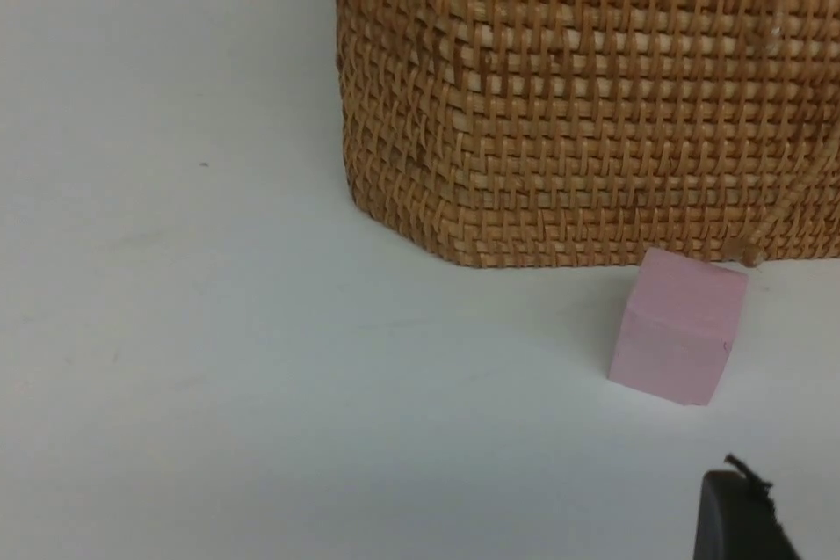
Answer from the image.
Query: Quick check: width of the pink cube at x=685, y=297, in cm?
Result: 3.4
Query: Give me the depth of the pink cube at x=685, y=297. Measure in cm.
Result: 25.2
